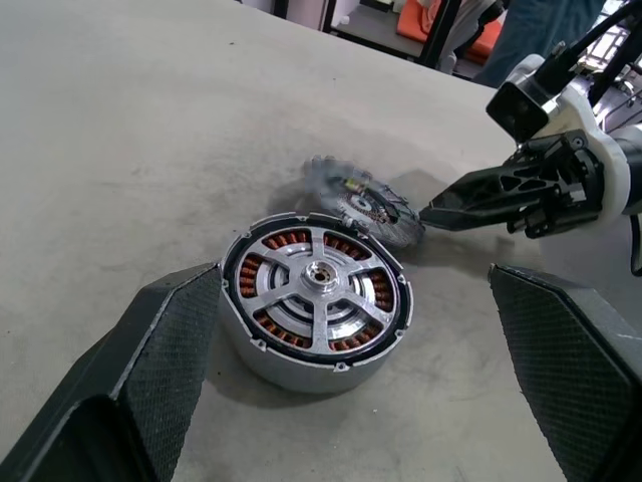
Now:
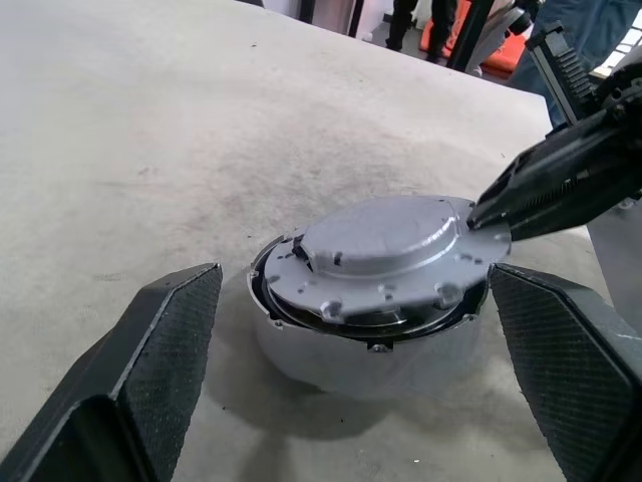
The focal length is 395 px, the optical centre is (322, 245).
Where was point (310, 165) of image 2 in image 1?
[287, 163]
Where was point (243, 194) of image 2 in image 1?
[227, 191]
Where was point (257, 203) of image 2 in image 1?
[240, 199]
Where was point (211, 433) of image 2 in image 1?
[209, 392]
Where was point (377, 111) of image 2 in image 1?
[349, 110]
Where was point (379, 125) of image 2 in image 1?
[351, 123]
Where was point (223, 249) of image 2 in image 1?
[211, 242]
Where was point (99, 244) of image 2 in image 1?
[103, 239]
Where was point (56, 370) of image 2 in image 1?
[77, 346]
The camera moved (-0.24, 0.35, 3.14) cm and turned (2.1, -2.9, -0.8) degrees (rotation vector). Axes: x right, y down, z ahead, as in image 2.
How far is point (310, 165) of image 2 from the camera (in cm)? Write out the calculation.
In image 1: (287, 163)
Lens distortion: small
Without the rotation = (287, 163) rotated by (-2.1, 2.9, 0.8) degrees = (308, 178)
Disparity in y = 178 - 165 = 13 px
Pixels from centre = 178 - 245 = -67 px
Depth = (focal length * move down - pixels from centre * move ahead) / disparity = (395 * 0.35 - (-67) * 3.14) / 13 = (138.25 - (-210.38)) / 13 = 348.63 / 13 = 26.8 cm
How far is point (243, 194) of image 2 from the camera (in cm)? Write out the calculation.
In image 1: (227, 191)
Lens distortion: small
Without the rotation = (227, 191) rotated by (-2.1, 2.9, 0.8) degrees = (249, 205)
Disparity in y = 205 - 194 = 11 px
Pixels from centre = 205 - 245 = -40 px
Depth = (focal length * move down - pixels from centre * move ahead) / disparity = (395 * 0.35 - (-40) * 3.14) / 11 = (138.25 - (-125.6)) / 11 = 263.85 / 11 = 24.0 cm
